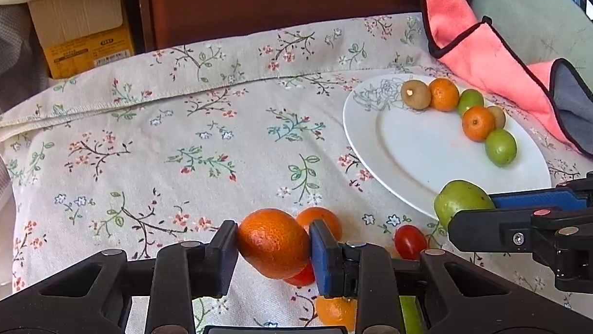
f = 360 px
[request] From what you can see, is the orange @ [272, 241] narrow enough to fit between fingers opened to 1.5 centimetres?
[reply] No.
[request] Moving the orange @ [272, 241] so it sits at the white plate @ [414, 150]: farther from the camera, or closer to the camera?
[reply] Farther.
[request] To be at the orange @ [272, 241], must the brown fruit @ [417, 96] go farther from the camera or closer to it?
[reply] Closer.
